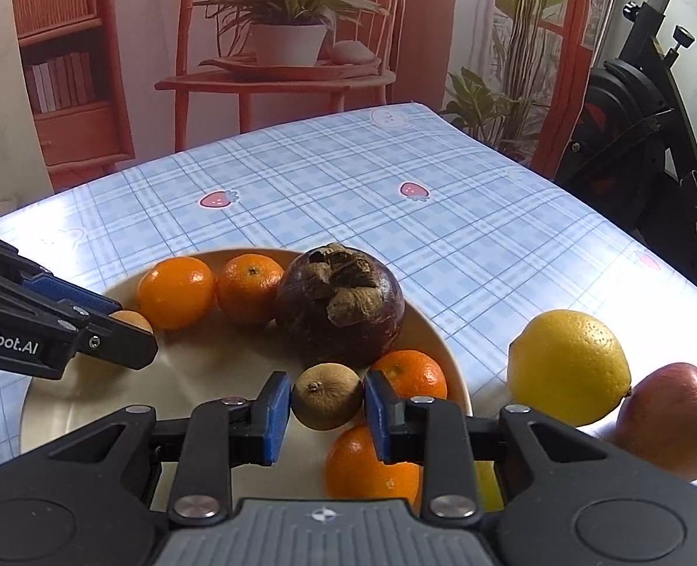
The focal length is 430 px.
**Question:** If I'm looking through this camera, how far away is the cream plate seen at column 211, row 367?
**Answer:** Estimated at 8 in.

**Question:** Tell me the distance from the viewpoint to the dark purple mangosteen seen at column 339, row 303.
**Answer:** I'd estimate 7 in.

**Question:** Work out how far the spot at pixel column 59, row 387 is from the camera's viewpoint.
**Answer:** I'd estimate 7 in.

